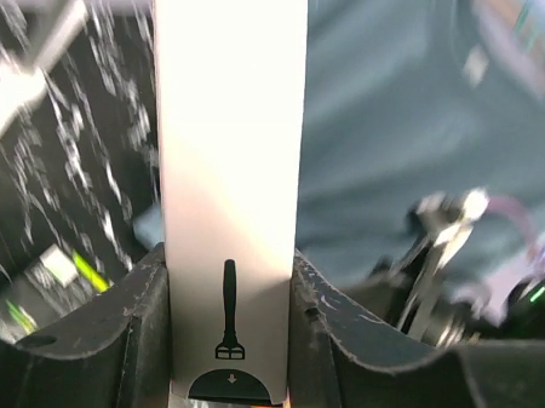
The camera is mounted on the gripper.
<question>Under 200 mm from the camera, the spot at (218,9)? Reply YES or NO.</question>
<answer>YES</answer>
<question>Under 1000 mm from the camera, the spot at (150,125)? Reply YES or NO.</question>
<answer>YES</answer>
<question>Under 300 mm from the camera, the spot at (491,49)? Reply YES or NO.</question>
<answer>NO</answer>
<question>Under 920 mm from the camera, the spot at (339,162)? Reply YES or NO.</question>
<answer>YES</answer>
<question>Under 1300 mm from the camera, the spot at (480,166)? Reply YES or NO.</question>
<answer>YES</answer>
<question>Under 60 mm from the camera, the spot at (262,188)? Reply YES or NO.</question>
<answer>NO</answer>
